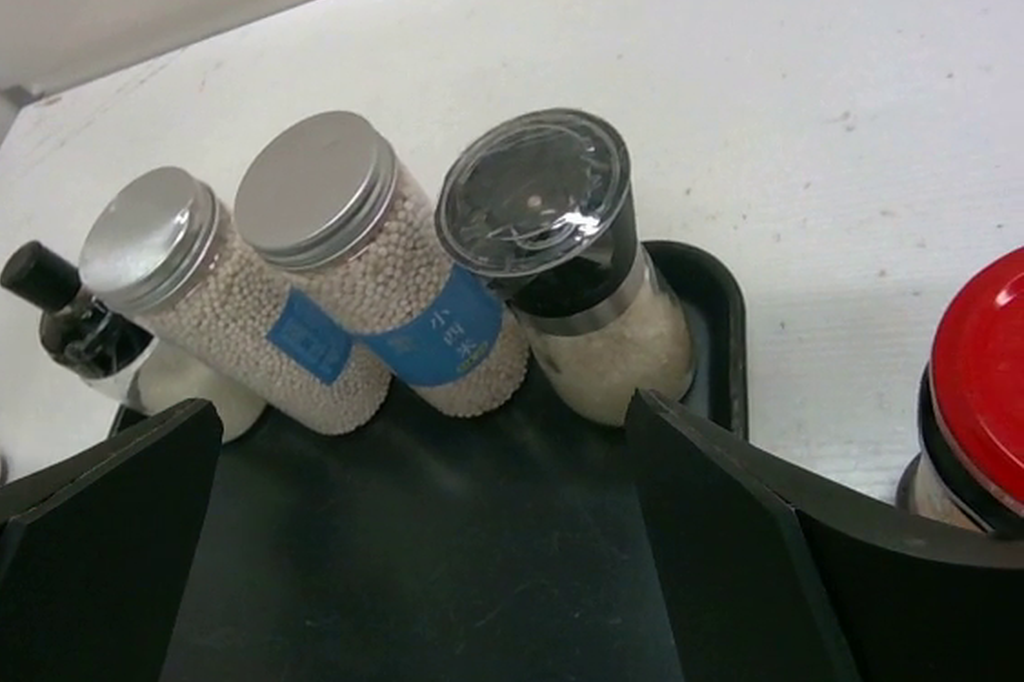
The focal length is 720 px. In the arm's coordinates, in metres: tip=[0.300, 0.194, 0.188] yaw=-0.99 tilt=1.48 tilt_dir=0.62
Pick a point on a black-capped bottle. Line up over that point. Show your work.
Black-capped bottle: pixel (57, 297)
Going straight down, the gripper lands at: (627, 588)
Gap right in the image ≈ -0.201 m
Gap up in the image ≈ 0.117 m
Image right, in the arm's axes = (cos(yaw), sin(yaw)) = (cos(-0.99), sin(-0.99)) = (0.549, -0.836)
Image up, in the arm's axes = (-sin(yaw), cos(yaw)) = (0.836, 0.549)
Move = gap right × image right + gap up × image up = -0.201 × (0.549, -0.836) + 0.117 × (0.836, 0.549) = (-0.013, 0.232) m
Target = tip + move = (0.300, 0.194) + (-0.013, 0.232) = (0.287, 0.426) m
Distance to move = √((-0.013)² + 0.232²) = 0.232 m
Lined up before the move (within 0.02 m)? 0.232 ≥ 0.02, so no
